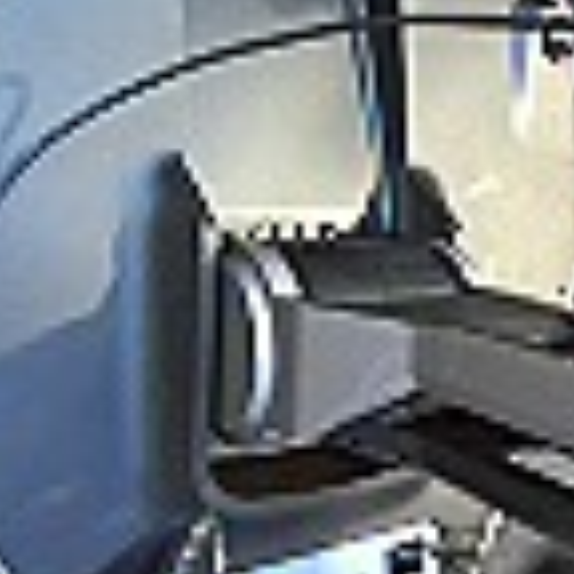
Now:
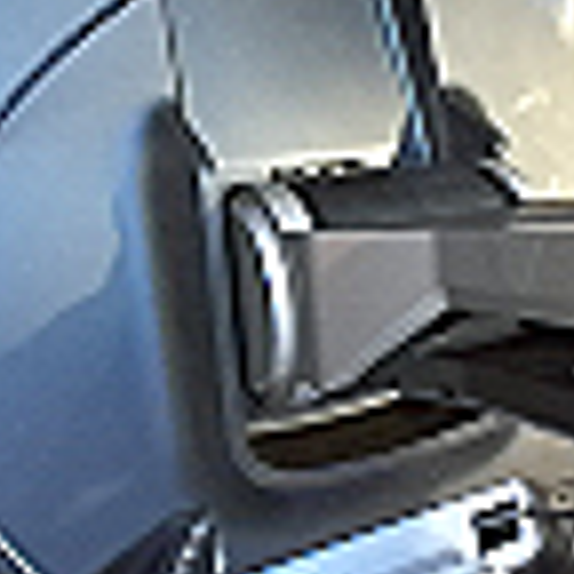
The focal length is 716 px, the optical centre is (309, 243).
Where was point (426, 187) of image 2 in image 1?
[392, 265]
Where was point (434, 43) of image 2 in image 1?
[409, 127]
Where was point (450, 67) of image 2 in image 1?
[419, 150]
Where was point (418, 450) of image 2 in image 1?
[345, 490]
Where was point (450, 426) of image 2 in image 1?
[373, 472]
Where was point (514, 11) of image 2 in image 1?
[477, 112]
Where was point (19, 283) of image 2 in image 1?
[24, 306]
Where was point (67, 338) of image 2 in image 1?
[58, 360]
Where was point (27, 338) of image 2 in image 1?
[22, 357]
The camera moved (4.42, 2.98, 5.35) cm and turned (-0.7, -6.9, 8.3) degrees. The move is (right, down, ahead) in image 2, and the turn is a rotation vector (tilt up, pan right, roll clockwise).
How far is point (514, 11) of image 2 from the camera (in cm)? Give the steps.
In image 1: (477, 112)
Lens distortion: small
With the camera's turn undone = (477, 112) rotated by (0.7, 6.9, -8.3) degrees = (549, 68)
Parallax in y = 68 − 11 = 57 px
Pixels from centre = 68 − 243 = -175 px
Depth = (focal length × move down − pixels from centre × move ahead) / parallax = (716 × 2.98 − (-175) × 5.35) / 57 = (2133.68 − (-936.25)) / 57 = 3069.93 / 57 = 53.9 cm
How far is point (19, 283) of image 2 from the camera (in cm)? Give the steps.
In image 1: (24, 306)
Lens distortion: small
With the camera's turn undone = (24, 306) rotated by (0.7, 6.9, -8.3) degrees = (131, 328)
Parallax in x = 131 − 19 = 112 px
Pixels from centre = 131 − 309 = -178 px
Depth = (focal length × move right − pixels from centre × move ahead) / parallax = (716 × 4.42 − (-178) × 5.35) / 112 = (3164.72 − (-952.3)) / 112 = 4117.02 / 112 = 36.8 cm
